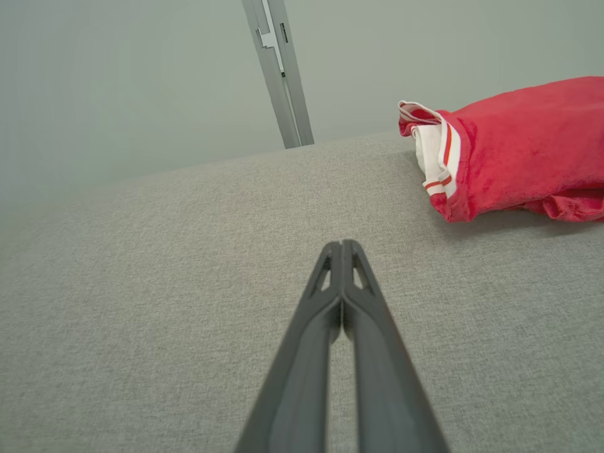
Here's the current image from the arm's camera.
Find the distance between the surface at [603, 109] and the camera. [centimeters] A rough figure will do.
~21 cm.

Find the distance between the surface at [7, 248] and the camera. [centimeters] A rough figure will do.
~39 cm.

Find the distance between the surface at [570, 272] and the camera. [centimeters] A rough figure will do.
~19 cm.

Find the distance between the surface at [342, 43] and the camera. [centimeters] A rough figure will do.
~63 cm.

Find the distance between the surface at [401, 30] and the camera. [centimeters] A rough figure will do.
~60 cm.

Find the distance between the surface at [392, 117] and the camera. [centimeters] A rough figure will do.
~71 cm.

